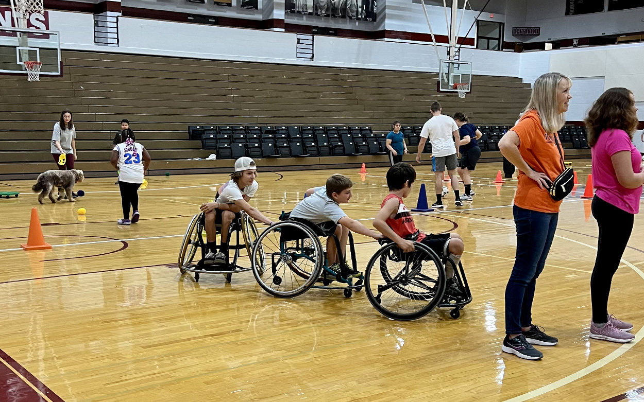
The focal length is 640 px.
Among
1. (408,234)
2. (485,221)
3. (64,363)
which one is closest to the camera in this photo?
(64,363)

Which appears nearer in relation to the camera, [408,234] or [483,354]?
[483,354]

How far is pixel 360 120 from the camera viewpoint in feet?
71.1

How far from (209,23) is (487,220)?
17372 millimetres

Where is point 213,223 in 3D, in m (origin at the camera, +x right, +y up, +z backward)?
(-0.92, -0.19, -5.38)

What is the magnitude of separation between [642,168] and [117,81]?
53.9 ft

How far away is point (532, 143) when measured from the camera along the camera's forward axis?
142 inches

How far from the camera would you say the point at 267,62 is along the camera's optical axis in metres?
21.2

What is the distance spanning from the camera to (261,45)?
2136 cm

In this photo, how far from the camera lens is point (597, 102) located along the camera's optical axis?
12.6ft

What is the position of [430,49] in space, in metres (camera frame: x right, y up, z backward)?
(4.26, 5.92, -24.91)

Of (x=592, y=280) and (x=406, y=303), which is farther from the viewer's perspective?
(x=406, y=303)

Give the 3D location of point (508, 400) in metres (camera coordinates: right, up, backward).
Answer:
(0.90, -0.96, -3.07)

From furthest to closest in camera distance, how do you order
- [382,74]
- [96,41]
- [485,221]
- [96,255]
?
[382,74] → [96,41] → [485,221] → [96,255]

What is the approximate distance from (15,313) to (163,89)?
14891 millimetres

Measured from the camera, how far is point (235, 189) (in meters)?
5.27

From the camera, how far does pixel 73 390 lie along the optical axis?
3135mm

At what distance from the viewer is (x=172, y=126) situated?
18.1 m

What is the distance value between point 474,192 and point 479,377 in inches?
383

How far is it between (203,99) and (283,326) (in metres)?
15.6

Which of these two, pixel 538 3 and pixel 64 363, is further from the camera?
pixel 538 3

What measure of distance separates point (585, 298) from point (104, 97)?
15.3 m

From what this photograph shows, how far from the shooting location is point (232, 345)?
3865mm
